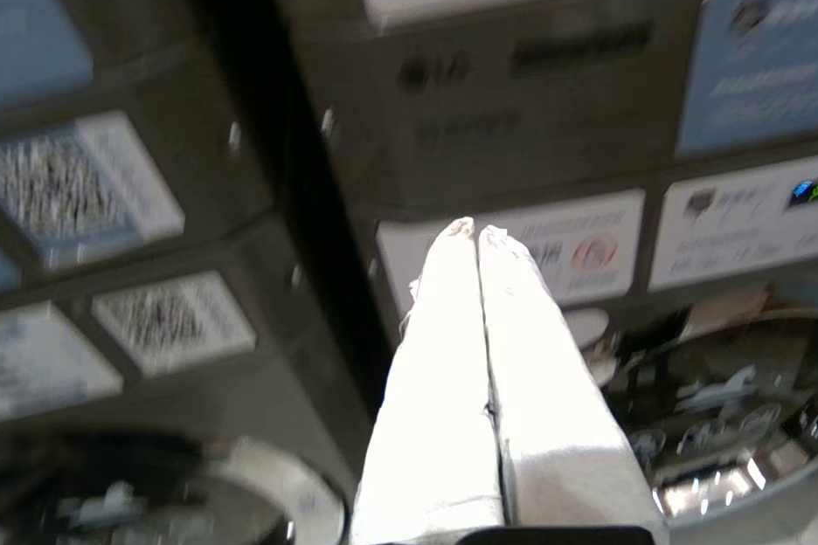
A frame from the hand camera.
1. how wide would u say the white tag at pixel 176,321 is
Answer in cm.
The estimated width of the white tag at pixel 176,321 is 10.0 centimetres.
